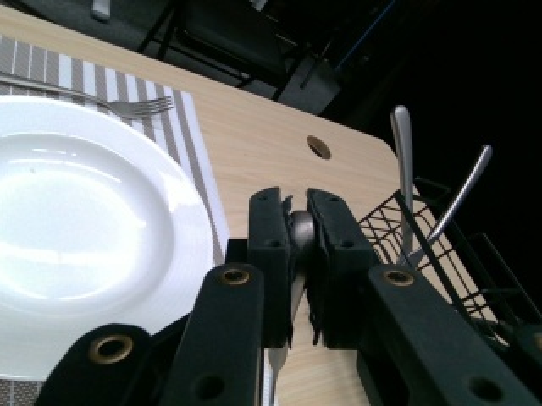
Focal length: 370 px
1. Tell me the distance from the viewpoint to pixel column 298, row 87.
2259 millimetres.
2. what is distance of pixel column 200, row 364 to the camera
50 millimetres.
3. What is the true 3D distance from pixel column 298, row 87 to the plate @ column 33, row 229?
2164 millimetres.
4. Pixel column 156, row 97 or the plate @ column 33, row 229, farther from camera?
Pixel column 156, row 97.
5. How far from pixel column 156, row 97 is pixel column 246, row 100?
153 millimetres.
